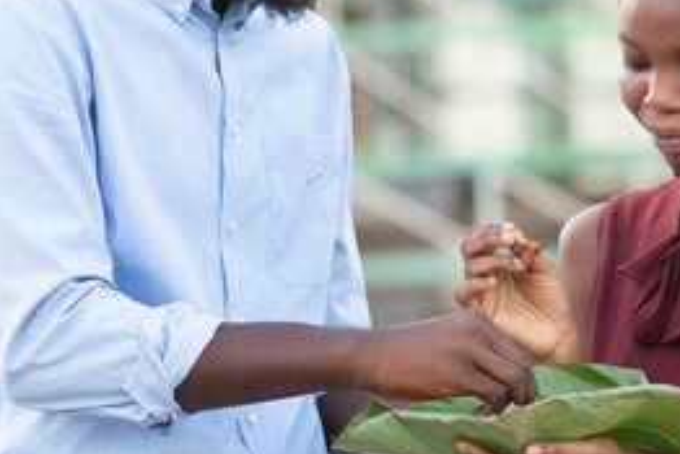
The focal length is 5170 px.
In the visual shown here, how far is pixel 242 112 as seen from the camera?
5.99 m

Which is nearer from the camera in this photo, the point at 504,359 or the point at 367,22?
the point at 504,359

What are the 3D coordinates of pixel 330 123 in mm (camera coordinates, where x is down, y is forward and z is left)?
(-127, 6314, 11)

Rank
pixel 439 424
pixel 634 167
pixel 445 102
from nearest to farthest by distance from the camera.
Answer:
pixel 439 424 → pixel 634 167 → pixel 445 102

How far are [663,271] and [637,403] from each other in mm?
724

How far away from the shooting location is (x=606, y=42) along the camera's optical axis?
2228 cm

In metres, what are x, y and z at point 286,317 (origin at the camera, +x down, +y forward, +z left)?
(0.11, 6.00, 0.06)

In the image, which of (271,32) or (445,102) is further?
(445,102)

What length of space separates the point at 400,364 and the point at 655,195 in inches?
40.8

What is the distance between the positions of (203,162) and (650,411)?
0.72 metres

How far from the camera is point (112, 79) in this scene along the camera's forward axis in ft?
18.8

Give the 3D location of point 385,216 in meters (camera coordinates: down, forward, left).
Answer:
(-0.04, 19.36, -0.17)

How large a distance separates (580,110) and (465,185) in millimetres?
2620

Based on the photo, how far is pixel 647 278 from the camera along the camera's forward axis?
6.11m

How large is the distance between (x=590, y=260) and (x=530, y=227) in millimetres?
14387

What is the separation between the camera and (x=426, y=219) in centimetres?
1940

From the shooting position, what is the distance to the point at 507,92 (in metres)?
23.0

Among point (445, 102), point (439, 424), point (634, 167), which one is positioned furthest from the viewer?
point (445, 102)

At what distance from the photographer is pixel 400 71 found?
2260 centimetres

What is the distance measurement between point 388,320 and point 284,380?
53.5 feet

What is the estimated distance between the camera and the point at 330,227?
20.5 feet

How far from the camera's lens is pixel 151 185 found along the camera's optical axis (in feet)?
19.0
